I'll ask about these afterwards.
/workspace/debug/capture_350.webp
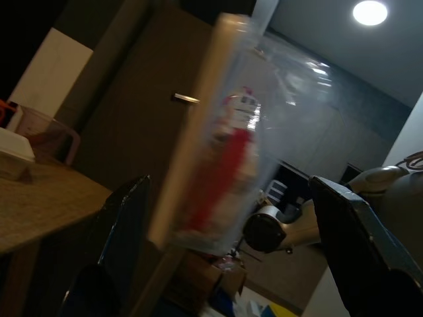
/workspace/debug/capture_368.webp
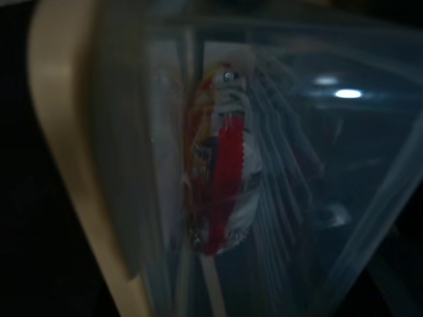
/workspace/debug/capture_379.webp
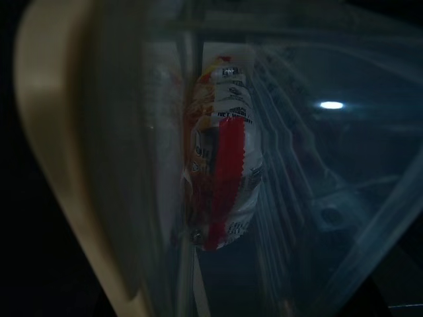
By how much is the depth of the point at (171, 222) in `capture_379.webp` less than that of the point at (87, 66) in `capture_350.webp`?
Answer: 72.3 cm.
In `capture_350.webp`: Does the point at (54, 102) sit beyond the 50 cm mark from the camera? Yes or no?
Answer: Yes.
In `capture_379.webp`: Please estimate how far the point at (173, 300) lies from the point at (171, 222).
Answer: 4.8 cm.
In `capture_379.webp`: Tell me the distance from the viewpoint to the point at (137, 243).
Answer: 15.0 cm.
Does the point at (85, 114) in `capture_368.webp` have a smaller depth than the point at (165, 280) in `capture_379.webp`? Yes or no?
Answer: Yes.
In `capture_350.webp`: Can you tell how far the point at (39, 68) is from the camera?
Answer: 87.6 cm.
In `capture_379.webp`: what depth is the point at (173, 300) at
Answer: 11.6 cm.
